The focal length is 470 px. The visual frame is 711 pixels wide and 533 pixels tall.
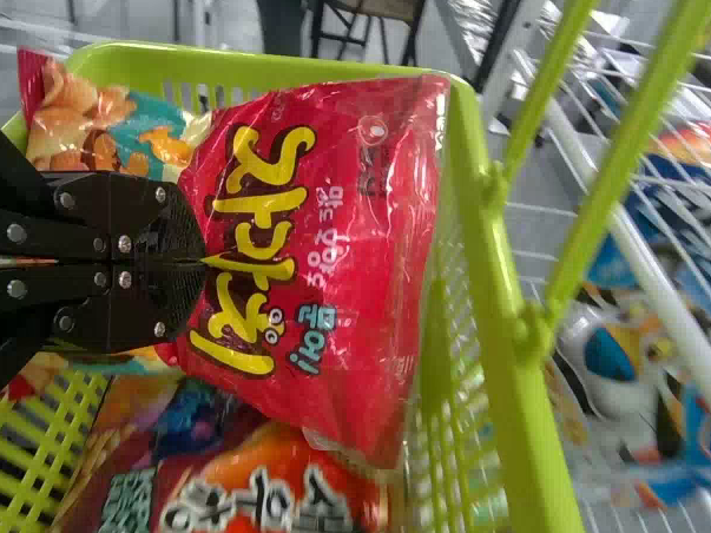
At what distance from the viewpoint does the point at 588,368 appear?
0.400 m

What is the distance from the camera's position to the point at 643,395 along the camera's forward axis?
359 mm

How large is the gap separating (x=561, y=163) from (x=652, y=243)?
2032mm

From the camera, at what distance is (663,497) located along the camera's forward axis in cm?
38.0

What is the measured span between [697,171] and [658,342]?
0.145 meters

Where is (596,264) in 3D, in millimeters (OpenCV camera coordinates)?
(217, -2, 415)

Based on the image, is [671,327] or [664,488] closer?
[671,327]

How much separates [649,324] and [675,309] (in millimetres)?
193

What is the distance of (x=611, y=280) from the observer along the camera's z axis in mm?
402

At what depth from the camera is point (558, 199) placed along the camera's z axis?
2076 mm

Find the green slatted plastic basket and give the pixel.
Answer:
[494,322]

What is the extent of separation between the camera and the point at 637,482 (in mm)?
377

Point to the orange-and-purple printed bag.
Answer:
(257,492)

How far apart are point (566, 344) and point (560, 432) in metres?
0.079

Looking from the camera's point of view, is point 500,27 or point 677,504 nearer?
point 677,504

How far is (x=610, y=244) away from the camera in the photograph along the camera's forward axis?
0.405 m

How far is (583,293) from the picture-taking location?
430 mm

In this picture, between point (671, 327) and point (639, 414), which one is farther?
point (639, 414)

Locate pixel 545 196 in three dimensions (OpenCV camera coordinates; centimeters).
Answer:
(85.3, -31.7, 206.8)
